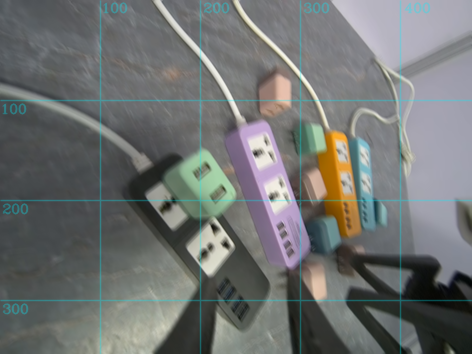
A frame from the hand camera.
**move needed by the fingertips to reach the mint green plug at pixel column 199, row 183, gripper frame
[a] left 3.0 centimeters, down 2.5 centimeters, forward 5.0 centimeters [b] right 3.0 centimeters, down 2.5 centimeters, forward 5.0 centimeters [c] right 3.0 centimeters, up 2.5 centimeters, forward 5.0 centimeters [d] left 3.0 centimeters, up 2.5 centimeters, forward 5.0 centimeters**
[d] left 3.0 centimeters, up 2.5 centimeters, forward 5.0 centimeters

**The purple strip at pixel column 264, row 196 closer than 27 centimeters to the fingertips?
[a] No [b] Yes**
[b] Yes

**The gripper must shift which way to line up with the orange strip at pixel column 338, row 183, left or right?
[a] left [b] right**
[b] right

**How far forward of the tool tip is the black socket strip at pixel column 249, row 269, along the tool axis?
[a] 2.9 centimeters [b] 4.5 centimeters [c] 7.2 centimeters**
[c] 7.2 centimeters

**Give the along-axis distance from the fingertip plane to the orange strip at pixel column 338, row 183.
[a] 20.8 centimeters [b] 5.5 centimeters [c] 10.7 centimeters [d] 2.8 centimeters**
[a] 20.8 centimeters

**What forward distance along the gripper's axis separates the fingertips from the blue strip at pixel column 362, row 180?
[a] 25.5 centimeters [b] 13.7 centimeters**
[a] 25.5 centimeters

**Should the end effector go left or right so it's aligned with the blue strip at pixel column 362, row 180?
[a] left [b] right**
[b] right

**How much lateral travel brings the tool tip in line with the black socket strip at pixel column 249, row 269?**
right 0.3 centimeters

